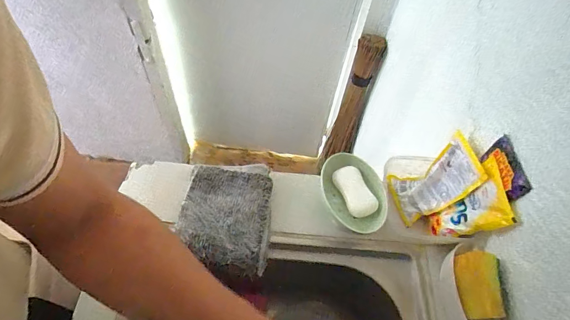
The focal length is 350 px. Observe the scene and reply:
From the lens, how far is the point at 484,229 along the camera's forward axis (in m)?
0.430

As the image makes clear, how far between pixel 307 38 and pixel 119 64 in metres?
0.545

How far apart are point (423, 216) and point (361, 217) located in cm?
9.6

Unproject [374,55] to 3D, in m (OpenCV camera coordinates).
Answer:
(0.247, -0.287, 0.953)

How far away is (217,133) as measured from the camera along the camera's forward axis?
4.821ft

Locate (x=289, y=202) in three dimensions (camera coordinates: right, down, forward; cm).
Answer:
(0.7, 6.5, 52.5)

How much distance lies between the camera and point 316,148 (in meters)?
1.409

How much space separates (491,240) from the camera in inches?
16.64

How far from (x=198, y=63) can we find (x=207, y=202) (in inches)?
35.07

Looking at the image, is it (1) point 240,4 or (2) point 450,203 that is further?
(1) point 240,4

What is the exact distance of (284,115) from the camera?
134.5 cm

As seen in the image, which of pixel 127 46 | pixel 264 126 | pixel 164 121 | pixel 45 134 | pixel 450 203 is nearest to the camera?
pixel 45 134

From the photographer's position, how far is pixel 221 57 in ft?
3.966

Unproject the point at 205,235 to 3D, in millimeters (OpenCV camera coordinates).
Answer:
(-103, 98, 448)

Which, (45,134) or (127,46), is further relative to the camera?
(127,46)

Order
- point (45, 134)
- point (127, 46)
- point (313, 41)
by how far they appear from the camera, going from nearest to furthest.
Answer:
point (45, 134)
point (127, 46)
point (313, 41)

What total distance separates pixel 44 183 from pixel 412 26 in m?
0.850

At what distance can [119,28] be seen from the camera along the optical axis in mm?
866

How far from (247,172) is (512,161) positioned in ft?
1.119

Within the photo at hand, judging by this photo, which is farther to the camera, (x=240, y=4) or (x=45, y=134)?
(x=240, y=4)

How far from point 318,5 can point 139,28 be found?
46.1 cm

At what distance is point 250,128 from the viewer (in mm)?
1433

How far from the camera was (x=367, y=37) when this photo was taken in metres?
0.920
